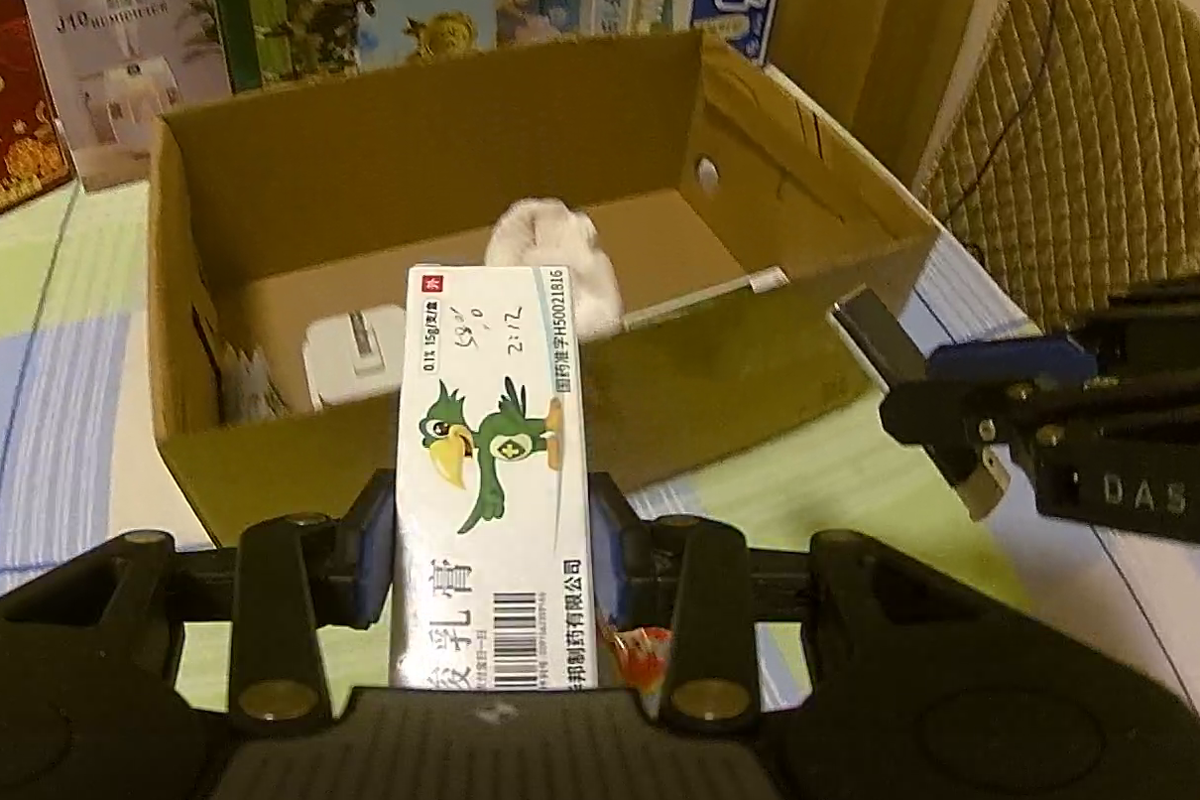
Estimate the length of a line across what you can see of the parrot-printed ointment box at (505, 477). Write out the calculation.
Actual span ≈ 3.5 cm
Endpoints: (397, 477), (586, 477)
Span in the image = 586 - 397 = 189 px
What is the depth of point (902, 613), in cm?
7.7
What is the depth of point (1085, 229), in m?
0.70
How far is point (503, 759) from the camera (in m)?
0.05
